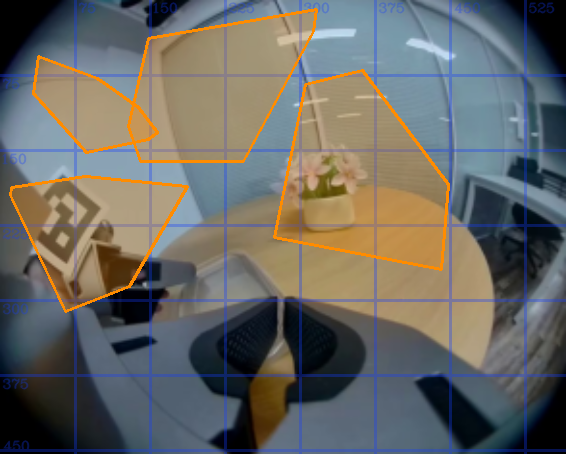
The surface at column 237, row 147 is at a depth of 851 mm.
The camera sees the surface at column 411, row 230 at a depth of 239 mm.
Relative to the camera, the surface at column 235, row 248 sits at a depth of 338 mm.
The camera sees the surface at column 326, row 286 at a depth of 182 mm.
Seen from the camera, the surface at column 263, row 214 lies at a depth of 529 mm.
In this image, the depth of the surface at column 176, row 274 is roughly 134 mm.
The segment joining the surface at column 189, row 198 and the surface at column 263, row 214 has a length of 900 mm.
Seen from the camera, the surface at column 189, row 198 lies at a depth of 1043 mm.
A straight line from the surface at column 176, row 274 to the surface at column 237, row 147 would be 946 mm long.
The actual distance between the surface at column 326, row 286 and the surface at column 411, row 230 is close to 238 mm.
